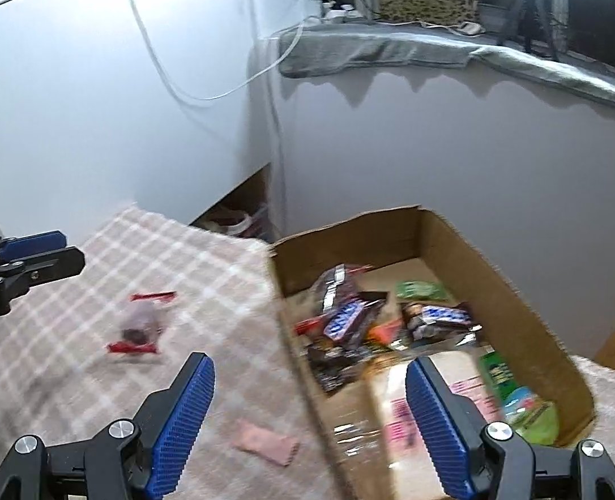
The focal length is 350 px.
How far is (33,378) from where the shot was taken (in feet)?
0.872

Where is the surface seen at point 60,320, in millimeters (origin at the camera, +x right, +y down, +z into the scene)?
(-291, 78, 329)

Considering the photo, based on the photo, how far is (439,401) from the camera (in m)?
0.085

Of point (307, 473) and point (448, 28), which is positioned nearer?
point (307, 473)

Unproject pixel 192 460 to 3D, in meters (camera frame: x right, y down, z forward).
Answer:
(-0.087, 0.156, 0.217)

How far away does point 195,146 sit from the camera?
2.095 feet

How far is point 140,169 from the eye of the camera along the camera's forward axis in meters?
0.541

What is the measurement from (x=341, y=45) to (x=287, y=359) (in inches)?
23.08

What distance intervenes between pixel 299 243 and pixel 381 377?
142 millimetres

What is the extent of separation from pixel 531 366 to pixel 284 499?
208 mm

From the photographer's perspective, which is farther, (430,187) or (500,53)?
(430,187)

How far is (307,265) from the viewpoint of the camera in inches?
12.83

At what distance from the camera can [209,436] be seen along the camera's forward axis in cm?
23.3

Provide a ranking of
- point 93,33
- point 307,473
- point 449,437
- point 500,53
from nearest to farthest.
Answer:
point 449,437
point 307,473
point 93,33
point 500,53

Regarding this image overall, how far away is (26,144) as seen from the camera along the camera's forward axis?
343mm

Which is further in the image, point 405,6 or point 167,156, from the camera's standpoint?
point 405,6

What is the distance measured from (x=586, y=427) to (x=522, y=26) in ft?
2.317

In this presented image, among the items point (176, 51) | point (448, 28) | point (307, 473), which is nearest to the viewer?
point (307, 473)

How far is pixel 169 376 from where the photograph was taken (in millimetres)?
276

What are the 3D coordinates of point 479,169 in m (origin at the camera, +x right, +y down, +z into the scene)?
(0.329, -0.159, 0.601)

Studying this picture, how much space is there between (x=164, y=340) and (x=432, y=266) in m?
0.274

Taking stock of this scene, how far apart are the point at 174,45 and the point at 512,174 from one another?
2.152 feet

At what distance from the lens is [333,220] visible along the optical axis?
876mm
